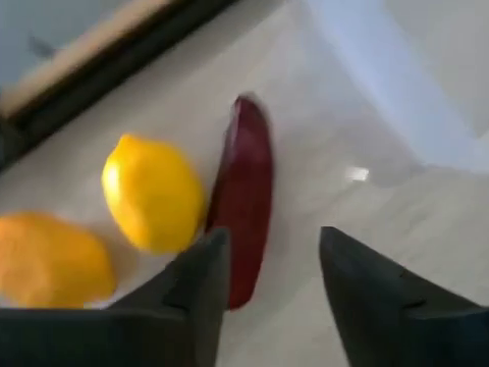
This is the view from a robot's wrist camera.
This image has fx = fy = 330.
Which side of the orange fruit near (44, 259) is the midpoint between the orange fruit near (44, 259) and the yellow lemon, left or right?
right
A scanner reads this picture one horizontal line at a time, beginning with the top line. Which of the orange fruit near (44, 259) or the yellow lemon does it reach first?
the yellow lemon
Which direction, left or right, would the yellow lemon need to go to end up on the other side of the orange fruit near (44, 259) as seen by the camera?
left
